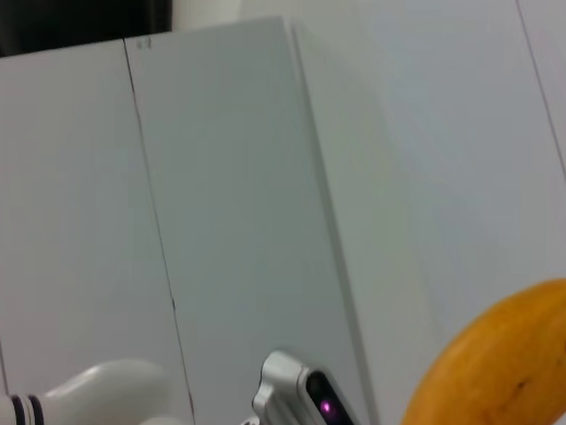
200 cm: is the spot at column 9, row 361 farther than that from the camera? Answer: No
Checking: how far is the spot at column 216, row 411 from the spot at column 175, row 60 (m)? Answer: 0.734 m
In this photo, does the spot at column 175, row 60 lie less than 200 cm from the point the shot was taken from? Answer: Yes
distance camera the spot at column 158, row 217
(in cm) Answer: 136.9 cm
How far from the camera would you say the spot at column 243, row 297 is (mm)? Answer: 1368 mm
